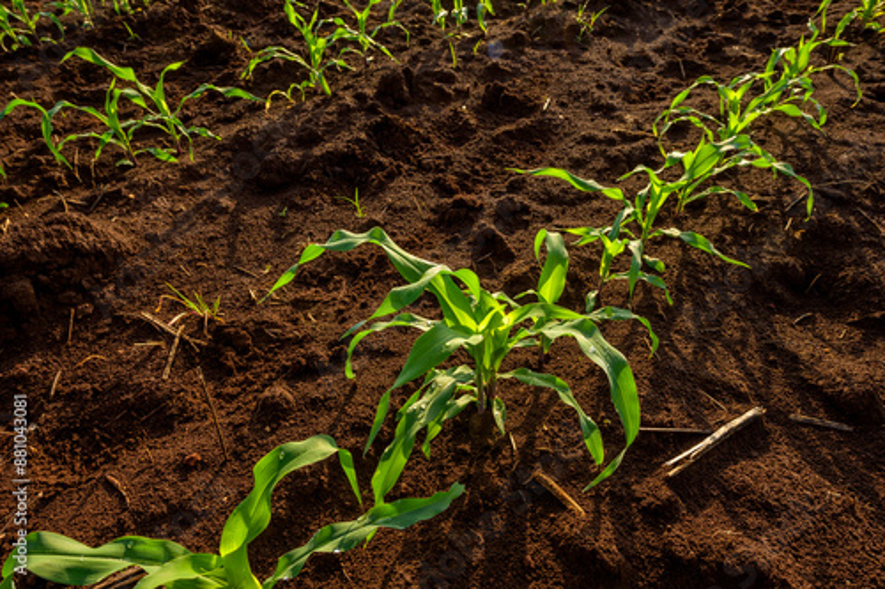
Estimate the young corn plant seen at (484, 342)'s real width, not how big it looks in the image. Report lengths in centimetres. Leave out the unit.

38.7

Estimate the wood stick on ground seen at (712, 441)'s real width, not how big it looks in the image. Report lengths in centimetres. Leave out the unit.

1.2

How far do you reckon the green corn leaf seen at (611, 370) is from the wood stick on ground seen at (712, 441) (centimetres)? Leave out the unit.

23.2

